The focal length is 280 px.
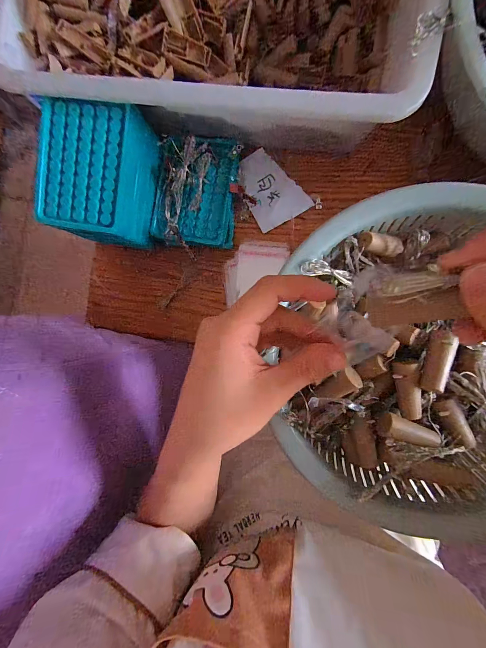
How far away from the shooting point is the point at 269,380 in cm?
15.3

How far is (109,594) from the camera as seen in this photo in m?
0.198

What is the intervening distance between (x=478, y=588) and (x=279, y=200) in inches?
23.88

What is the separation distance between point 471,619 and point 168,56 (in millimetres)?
548

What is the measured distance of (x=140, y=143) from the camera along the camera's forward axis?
0.309m

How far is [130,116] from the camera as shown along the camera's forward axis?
28.5 cm

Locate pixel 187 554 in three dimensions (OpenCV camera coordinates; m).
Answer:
(-0.044, 0.181, 0.223)

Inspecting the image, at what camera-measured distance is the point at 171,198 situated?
34.9cm

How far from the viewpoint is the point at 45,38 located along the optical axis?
28.7 cm

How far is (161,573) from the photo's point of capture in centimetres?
20.9

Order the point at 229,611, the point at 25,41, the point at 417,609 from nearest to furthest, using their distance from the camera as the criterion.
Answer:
1. the point at 229,611
2. the point at 417,609
3. the point at 25,41

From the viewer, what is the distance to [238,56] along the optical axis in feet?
1.004

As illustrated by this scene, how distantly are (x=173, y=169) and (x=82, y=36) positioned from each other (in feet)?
0.459

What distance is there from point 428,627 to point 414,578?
1.45 inches

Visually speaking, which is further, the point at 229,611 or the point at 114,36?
the point at 114,36

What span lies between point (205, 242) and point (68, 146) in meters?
0.170

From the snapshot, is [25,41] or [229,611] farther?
[25,41]

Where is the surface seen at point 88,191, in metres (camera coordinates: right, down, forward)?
(-0.162, -0.139, 0.296)

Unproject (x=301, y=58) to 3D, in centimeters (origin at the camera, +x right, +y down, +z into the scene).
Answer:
(6.4, -29.3, 31.3)

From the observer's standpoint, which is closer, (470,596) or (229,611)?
(229,611)

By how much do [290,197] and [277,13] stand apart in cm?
18.6

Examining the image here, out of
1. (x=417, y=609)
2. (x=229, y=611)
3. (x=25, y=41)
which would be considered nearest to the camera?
(x=229, y=611)

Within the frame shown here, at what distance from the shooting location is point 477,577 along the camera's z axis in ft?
1.335
